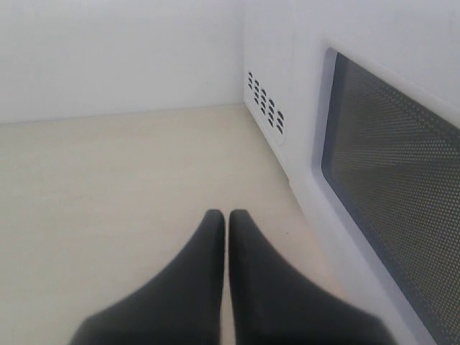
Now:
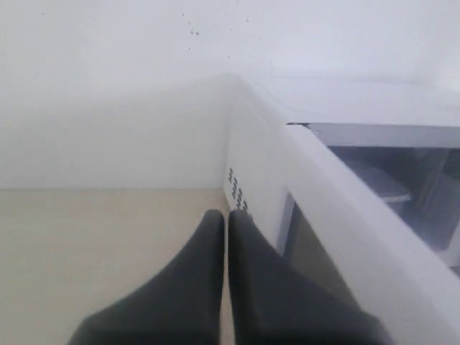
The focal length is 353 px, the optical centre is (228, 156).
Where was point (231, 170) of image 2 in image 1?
[250, 74]
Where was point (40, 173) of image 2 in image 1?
[42, 102]
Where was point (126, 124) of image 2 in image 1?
[124, 34]
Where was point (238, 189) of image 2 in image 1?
[261, 90]
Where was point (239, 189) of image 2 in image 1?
[262, 89]
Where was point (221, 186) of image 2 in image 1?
[241, 99]
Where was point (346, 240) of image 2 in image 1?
[429, 50]
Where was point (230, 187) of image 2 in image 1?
[251, 93]
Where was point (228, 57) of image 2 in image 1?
out of view
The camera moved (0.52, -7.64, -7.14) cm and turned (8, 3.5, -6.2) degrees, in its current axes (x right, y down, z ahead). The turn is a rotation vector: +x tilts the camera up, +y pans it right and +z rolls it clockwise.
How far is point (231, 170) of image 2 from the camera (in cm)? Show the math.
Match in image 1: (250, 74)
Lens distortion: small
Corrected for the turn = (250, 74) rotated by (-8, -3.5, 6.2) degrees = (234, 126)
Parallax in y = 126 - 170 = -44 px
Pixels from centre = 126 - 156 = -30 px
Depth = (focal length * move down - pixels from centre * move ahead) / parallax = (353 * (-7.64) - (-30) * (-7.14)) / (-44) = (-2696.92 - 214.2) / (-44) = -2911.12 / (-44) = 66.2 cm
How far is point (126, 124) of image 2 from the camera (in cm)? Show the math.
Match in image 1: (124, 34)
Lens distortion: small
Corrected for the turn = (124, 34) rotated by (-8, -3.5, 6.2) degrees = (116, 74)
Parallax in y = 74 - 124 = -50 px
Pixels from centre = 74 - 156 = -82 px
Depth = (focal length * move down - pixels from centre * move ahead) / parallax = (353 * (-7.64) - (-82) * (-7.14)) / (-50) = (-2696.92 - 585.48) / (-50) = -3282.4 / (-50) = 65.6 cm
